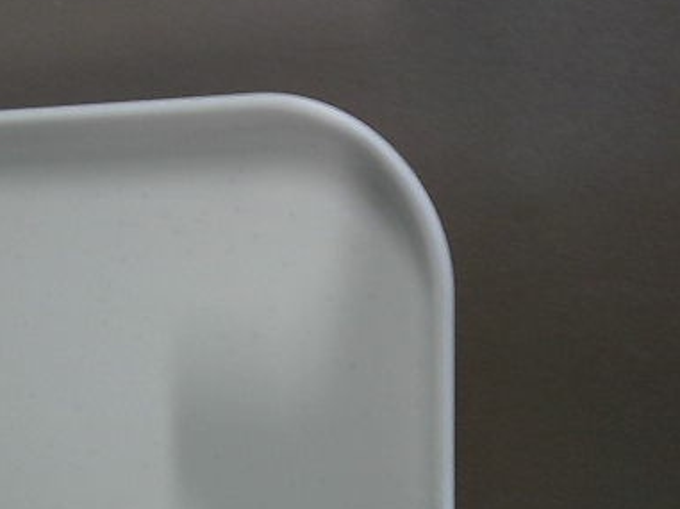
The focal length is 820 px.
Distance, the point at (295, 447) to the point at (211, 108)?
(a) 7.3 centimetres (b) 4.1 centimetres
(a) 7.3 centimetres

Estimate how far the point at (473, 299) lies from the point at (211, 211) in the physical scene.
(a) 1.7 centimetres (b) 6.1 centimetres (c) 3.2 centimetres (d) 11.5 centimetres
(b) 6.1 centimetres

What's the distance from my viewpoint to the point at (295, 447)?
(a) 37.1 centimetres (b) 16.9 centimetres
(b) 16.9 centimetres

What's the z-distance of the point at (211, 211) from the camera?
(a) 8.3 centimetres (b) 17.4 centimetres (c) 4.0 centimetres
(b) 17.4 centimetres

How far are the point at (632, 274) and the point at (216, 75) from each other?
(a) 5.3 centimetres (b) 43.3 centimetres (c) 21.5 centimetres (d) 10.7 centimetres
(d) 10.7 centimetres

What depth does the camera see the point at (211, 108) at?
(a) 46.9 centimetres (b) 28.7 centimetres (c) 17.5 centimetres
(c) 17.5 centimetres

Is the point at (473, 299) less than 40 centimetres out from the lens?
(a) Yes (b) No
(a) Yes

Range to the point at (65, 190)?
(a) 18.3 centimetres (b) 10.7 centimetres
(a) 18.3 centimetres

